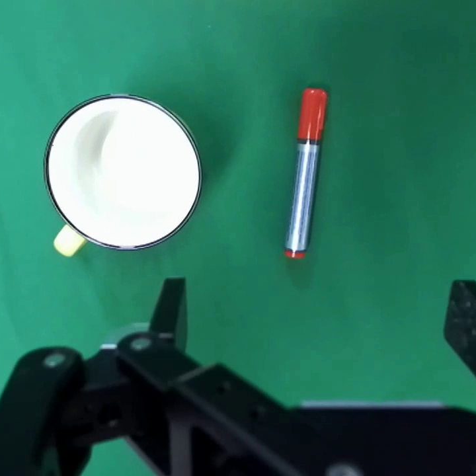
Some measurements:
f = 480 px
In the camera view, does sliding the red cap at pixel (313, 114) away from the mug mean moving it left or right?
right

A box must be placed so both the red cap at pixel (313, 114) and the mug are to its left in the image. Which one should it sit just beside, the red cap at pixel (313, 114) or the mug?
the red cap

